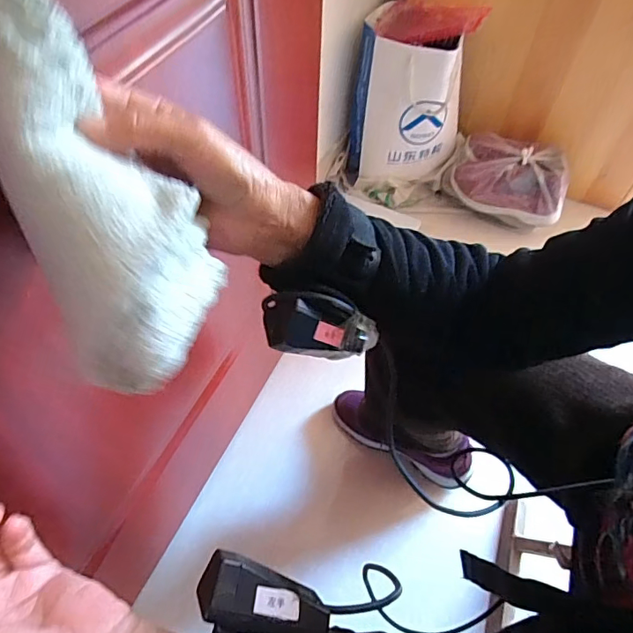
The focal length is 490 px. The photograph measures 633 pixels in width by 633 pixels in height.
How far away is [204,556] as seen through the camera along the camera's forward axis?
73.2 centimetres

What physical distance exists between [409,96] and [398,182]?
207 mm

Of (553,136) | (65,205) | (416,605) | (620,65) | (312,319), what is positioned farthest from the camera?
(553,136)

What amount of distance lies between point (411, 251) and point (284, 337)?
0.345 feet

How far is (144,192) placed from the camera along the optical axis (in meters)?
0.236

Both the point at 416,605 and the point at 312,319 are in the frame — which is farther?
the point at 416,605

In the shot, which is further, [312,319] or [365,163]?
[365,163]

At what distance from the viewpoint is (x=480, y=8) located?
3.247 ft

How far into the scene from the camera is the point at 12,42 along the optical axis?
0.662 ft

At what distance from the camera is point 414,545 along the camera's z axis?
0.747 m

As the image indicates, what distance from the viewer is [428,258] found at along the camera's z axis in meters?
0.341

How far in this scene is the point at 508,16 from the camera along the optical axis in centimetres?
100.2

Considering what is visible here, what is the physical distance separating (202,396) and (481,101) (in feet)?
3.102

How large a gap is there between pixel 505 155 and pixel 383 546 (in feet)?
2.948

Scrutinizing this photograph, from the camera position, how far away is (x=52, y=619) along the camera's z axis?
22.9 centimetres

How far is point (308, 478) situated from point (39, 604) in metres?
0.650

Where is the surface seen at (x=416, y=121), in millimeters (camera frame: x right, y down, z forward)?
(211, -416, 1067)

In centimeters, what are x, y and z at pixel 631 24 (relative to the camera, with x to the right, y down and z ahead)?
(59.5, -55.3, 97.4)

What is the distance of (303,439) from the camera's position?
34.94 inches

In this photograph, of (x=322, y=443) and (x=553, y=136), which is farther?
(x=553, y=136)

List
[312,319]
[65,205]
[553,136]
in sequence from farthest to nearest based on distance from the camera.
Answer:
[553,136] → [312,319] → [65,205]

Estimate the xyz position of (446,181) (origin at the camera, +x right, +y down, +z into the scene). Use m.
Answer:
(0.315, -0.330, 1.221)

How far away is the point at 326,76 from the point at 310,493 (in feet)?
3.106
